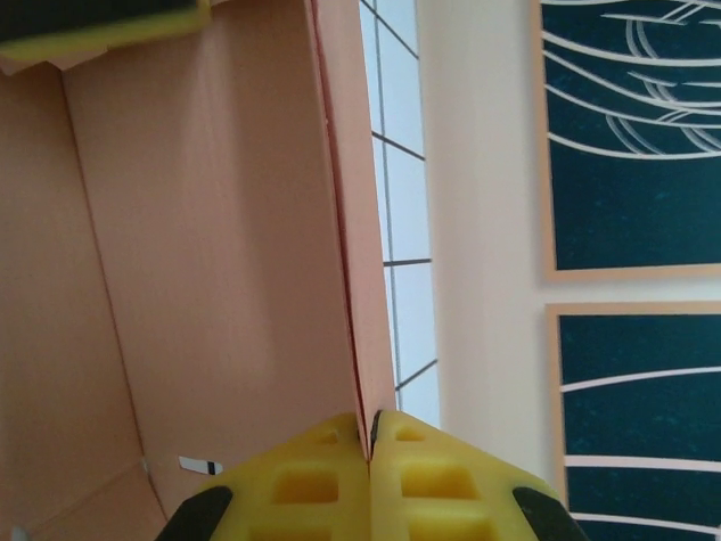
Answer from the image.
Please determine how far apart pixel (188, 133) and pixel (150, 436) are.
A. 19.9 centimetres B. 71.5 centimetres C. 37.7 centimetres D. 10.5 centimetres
D.
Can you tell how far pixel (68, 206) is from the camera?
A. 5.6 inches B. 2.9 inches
A.
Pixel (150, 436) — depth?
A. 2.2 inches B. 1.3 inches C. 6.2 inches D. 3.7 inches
C.
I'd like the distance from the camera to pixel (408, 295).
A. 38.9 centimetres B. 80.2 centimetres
A.
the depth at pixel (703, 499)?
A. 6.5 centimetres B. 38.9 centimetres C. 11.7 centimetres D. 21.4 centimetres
B.
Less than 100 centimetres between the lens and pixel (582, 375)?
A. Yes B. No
A.
